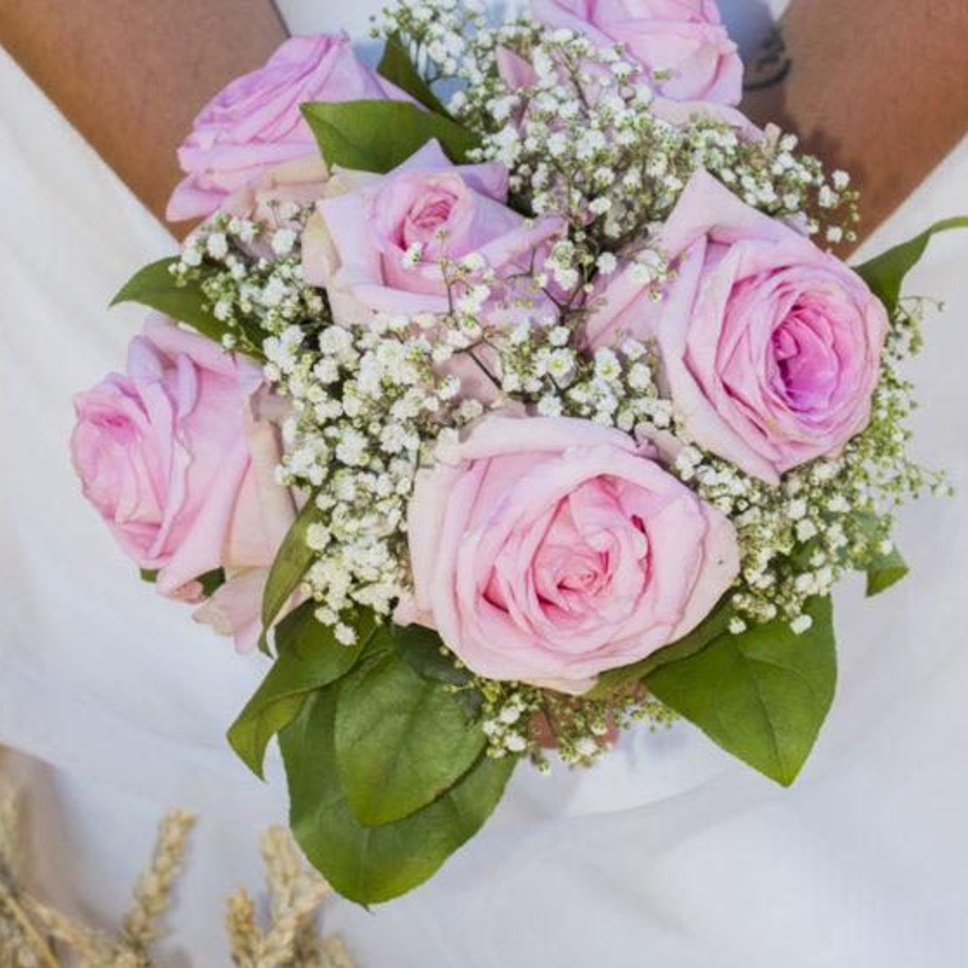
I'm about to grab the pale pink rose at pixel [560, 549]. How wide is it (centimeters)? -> 8.1
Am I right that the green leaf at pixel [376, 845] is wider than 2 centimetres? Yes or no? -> Yes.
